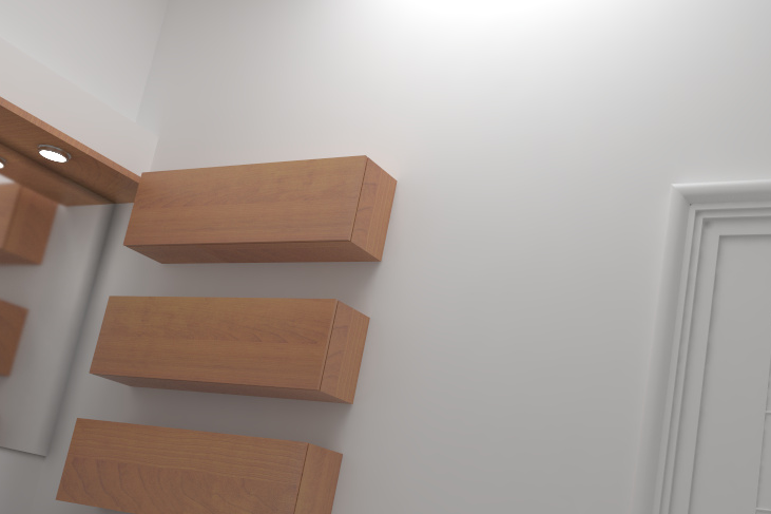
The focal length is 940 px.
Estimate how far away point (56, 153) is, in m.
2.83
